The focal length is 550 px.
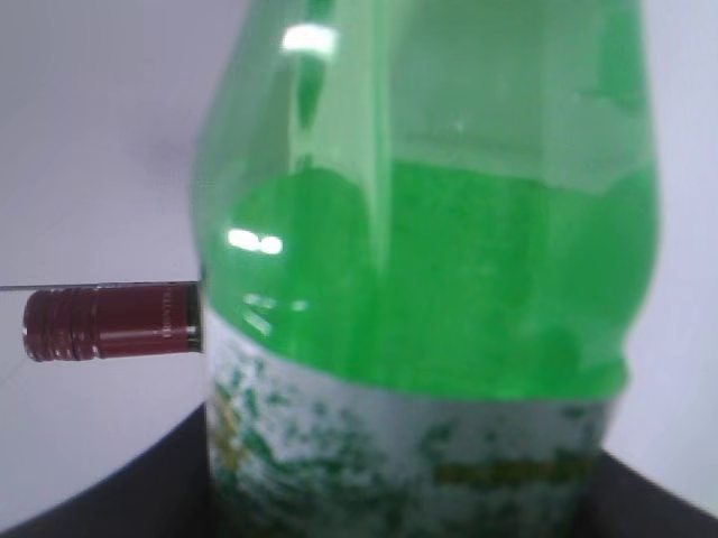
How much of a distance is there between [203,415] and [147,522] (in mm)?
29

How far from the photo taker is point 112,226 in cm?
36.6

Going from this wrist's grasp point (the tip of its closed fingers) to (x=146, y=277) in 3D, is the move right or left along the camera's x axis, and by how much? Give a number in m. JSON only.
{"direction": "left", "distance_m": 0.145}

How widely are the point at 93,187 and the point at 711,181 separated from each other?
33.7cm

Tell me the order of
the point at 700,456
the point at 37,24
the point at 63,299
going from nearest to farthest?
the point at 700,456, the point at 63,299, the point at 37,24

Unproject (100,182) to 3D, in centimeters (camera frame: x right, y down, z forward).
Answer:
(-16.6, -4.4, 35.7)

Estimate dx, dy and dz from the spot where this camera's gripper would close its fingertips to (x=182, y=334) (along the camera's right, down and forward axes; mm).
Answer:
(-71, 1, 94)

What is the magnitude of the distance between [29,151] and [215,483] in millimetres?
348

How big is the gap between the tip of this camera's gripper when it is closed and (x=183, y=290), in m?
0.125

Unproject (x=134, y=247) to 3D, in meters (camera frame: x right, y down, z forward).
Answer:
(-0.150, -0.002, 0.369)

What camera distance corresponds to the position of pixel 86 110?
0.344 metres

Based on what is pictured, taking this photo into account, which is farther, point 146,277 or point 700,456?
point 146,277

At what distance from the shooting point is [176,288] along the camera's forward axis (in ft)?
0.727

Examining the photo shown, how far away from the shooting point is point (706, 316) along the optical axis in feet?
0.592

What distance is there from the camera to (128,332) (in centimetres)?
20.9

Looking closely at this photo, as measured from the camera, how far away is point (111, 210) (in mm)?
363

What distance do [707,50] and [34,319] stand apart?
24.8cm

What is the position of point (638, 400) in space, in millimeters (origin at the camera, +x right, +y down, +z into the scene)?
(106, 57, 211)

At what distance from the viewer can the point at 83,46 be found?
0.333 meters

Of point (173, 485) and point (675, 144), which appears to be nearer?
point (173, 485)

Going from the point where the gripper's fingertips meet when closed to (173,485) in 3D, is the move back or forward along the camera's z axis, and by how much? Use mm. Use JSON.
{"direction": "back", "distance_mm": 49}

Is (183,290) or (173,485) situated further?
(183,290)

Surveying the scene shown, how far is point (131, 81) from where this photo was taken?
336 millimetres

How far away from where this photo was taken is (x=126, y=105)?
34.1 cm

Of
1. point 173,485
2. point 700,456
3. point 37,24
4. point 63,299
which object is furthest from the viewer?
point 37,24

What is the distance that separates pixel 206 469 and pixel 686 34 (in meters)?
0.202

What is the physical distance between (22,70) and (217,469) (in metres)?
0.354
